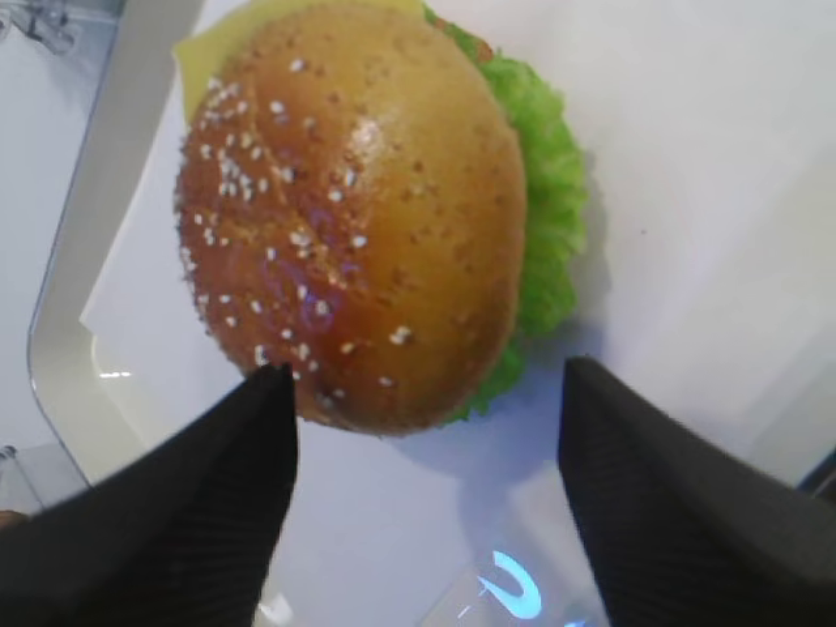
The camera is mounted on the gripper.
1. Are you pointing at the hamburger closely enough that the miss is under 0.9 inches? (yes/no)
no
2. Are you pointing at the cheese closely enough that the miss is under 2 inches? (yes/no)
no
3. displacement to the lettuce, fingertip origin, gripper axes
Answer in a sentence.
1 inch right, 1 inch up and 2 inches forward to get there.
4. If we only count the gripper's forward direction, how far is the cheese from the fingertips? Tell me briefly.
About 3 inches, forward only.
